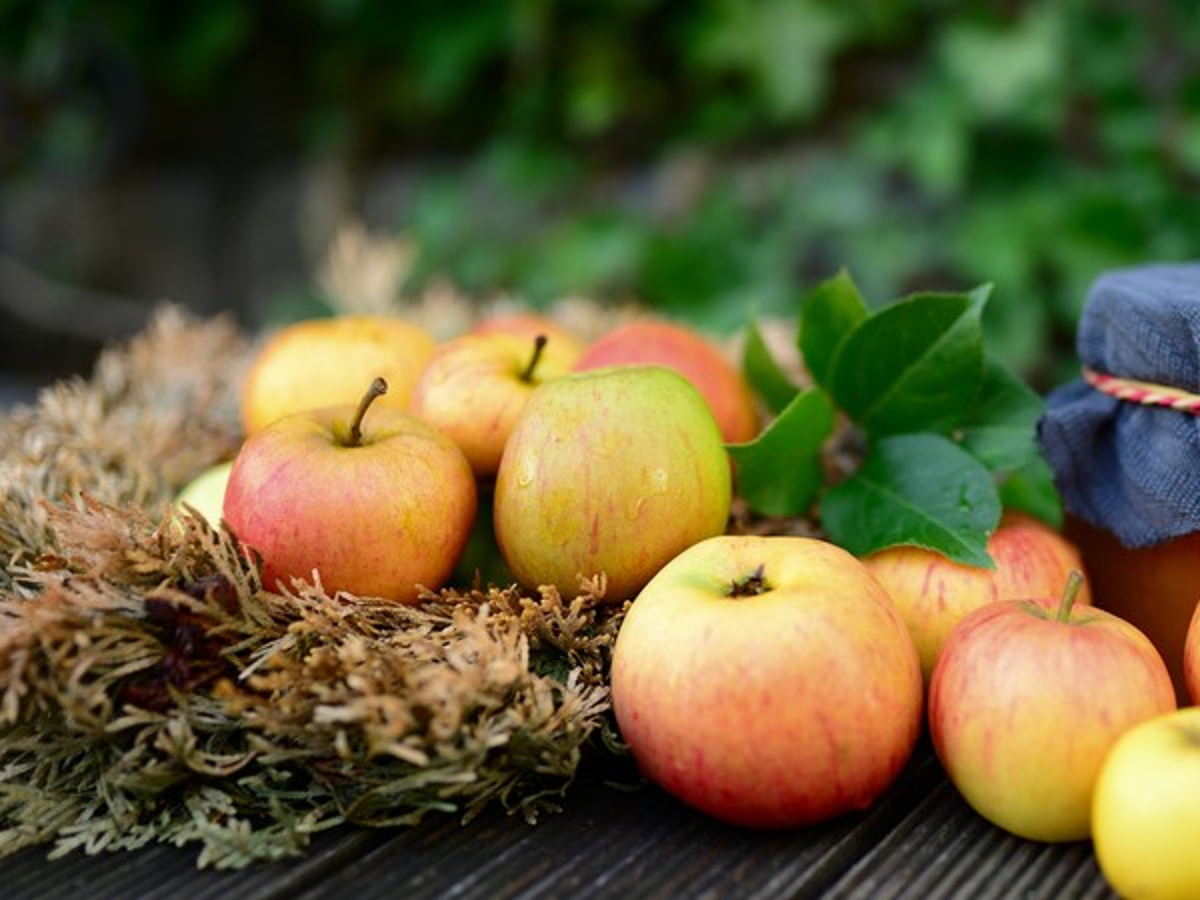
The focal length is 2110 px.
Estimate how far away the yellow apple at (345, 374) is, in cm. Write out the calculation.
Edge pixels: (242, 385), (434, 351)
Physical span ≈ 5.9 cm
Span in the image = √((434 − 242)² + (385 − 351)²) = 195 px
Distance = focal length × physical span / span in the image = 2110 × 5.9 / 195 = 63.8 cm
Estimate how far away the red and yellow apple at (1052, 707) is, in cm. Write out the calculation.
Edge pixels: (1108, 612), (974, 811)
Physical span ≈ 5.8 cm
Span in the image = √((1108 − 974)² + (811 − 612)²) = 240 px
Distance = focal length × physical span / span in the image = 2110 × 5.8 / 240 = 51.0 cm
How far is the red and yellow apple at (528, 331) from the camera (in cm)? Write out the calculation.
Edge pixels: (480, 321), (583, 354)
Physical span ≈ 3.4 cm
Span in the image = √((583 − 480)² + (354 − 321)²) = 108 px
Distance = focal length × physical span / span in the image = 2110 × 3.4 / 108 = 66.4 cm
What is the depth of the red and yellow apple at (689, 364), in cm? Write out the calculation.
Edge pixels: (586, 348), (760, 431)
Physical span ≈ 5.8 cm
Span in the image = √((760 − 586)² + (431 − 348)²) = 193 px
Distance = focal length × physical span / span in the image = 2110 × 5.8 / 193 = 63.4 cm
